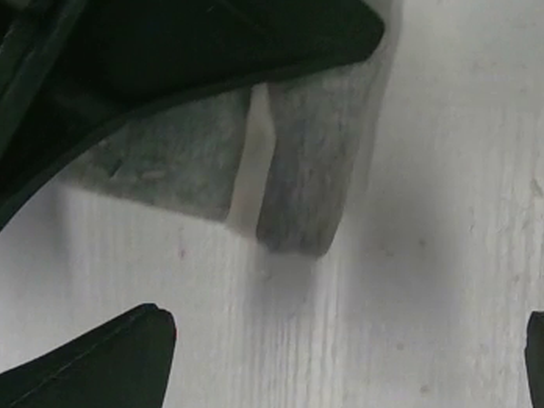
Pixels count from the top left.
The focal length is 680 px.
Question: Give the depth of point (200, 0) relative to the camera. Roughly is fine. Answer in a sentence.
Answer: It's roughly 171 mm from the lens.

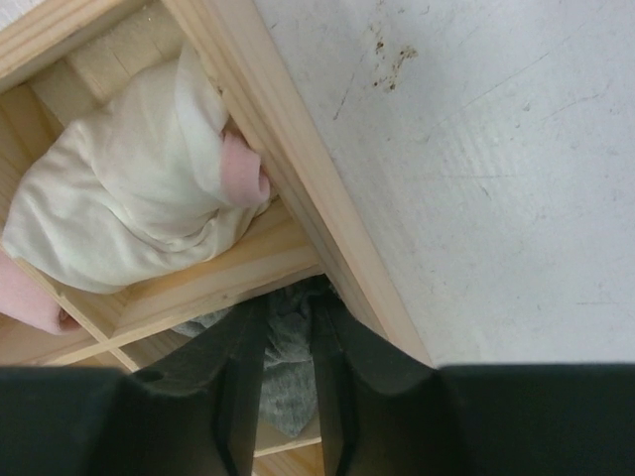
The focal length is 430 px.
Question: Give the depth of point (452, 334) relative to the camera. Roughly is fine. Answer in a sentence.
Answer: It's roughly 205 mm from the lens.

